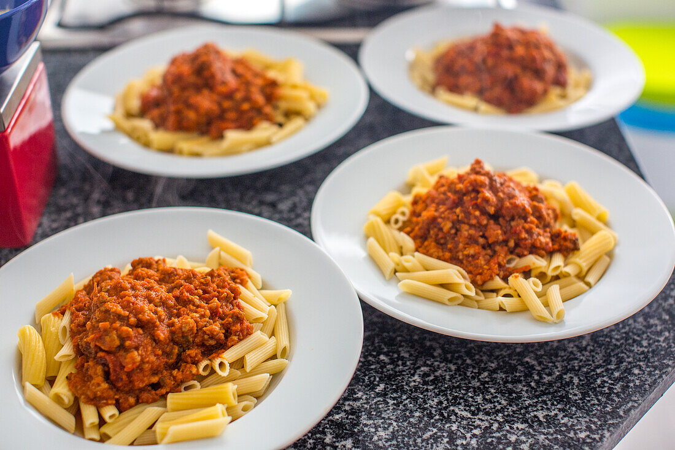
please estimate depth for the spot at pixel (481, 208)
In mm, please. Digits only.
737

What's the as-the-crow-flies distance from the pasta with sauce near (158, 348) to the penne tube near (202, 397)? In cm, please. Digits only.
5

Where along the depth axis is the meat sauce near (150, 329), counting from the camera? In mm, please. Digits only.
619

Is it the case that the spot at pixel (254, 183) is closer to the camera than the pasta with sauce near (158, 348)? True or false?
false

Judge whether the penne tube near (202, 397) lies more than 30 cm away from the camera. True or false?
true

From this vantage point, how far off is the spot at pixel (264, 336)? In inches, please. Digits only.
25

